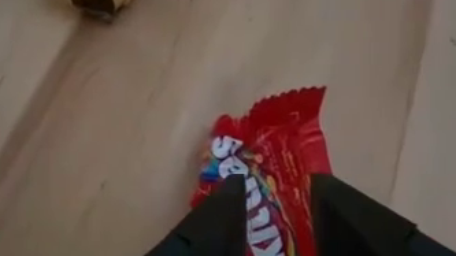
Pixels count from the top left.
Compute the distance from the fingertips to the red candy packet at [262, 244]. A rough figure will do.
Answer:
34 millimetres
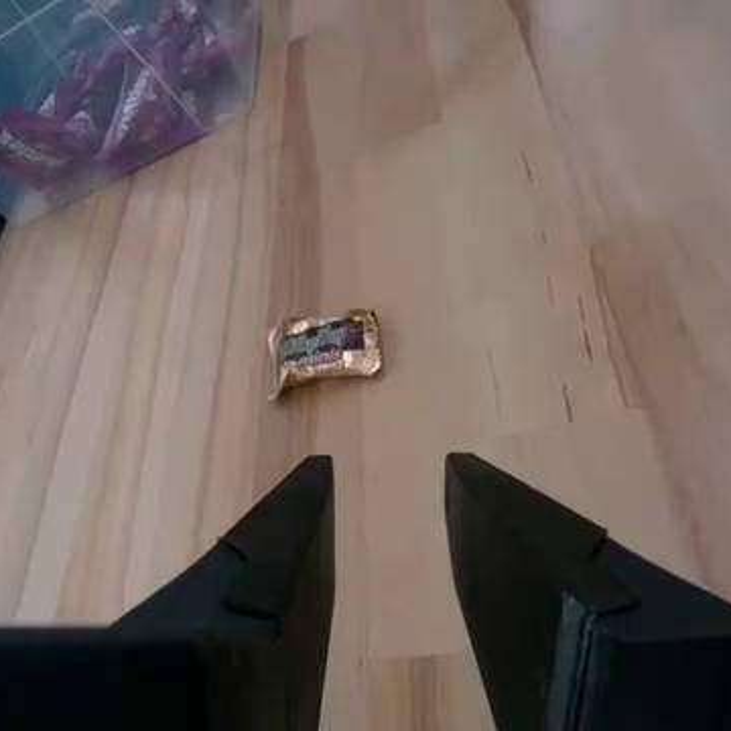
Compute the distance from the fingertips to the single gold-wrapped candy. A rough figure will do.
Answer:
153 millimetres
